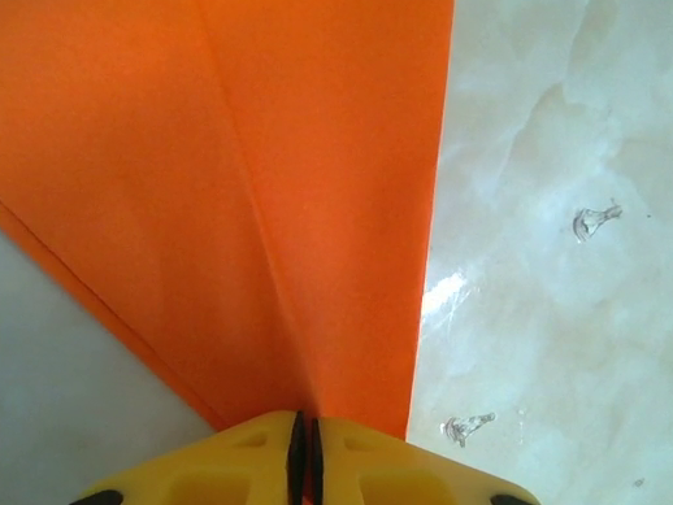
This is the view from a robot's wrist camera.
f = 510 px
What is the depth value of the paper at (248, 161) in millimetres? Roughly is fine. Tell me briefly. Close to 85mm.
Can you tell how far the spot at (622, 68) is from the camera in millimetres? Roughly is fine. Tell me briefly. 115mm or so.
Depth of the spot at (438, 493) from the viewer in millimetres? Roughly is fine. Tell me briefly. 70mm, roughly.
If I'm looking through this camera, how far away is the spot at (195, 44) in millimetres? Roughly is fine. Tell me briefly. About 79mm from the camera.
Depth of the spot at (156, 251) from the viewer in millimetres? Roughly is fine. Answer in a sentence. It's roughly 80mm from the lens.
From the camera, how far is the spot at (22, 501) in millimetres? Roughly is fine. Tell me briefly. About 77mm from the camera.
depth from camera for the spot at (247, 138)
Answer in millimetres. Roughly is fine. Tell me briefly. About 84mm.
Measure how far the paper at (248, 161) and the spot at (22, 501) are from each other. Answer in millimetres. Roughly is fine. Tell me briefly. ~65mm
